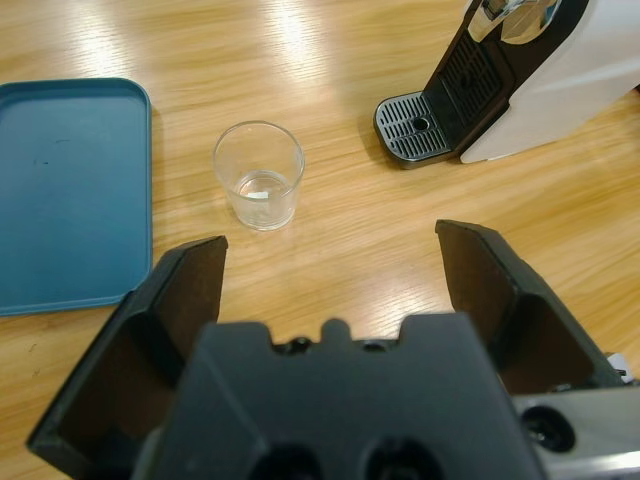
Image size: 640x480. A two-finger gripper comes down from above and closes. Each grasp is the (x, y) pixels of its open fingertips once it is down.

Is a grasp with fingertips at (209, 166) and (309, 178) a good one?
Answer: Yes

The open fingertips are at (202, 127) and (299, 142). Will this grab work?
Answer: No

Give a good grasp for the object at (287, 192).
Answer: [[206, 170], [309, 168]]

